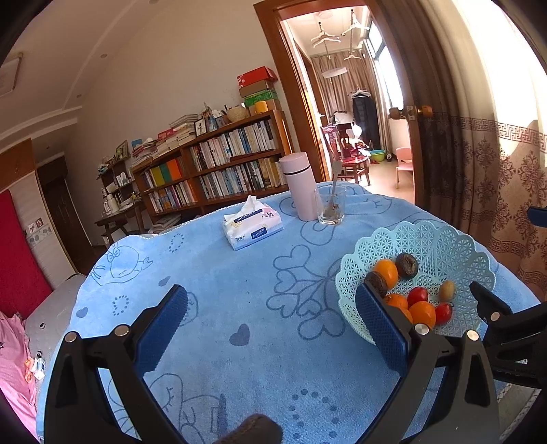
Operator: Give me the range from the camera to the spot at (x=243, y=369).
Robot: Maybe 21.2cm.
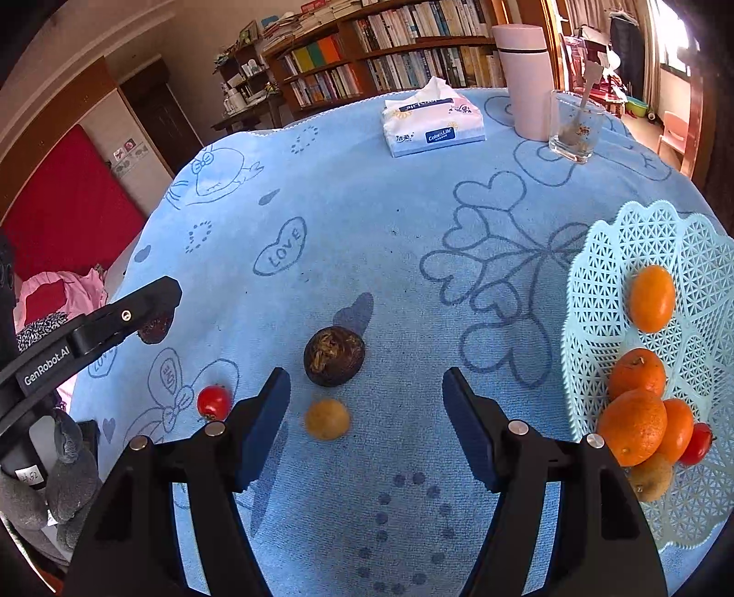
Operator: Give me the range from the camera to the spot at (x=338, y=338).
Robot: Maybe 18.0cm.
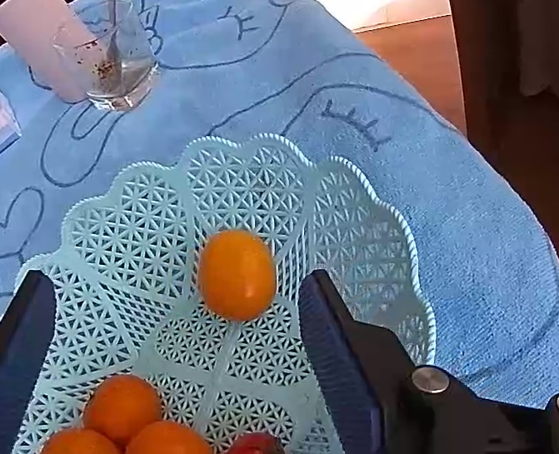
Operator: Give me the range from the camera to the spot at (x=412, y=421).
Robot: Maybe 8.0cm.
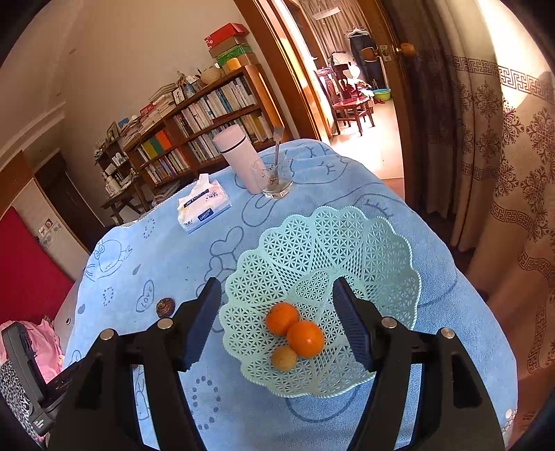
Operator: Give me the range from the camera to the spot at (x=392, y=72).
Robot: Maybe 43.8cm.
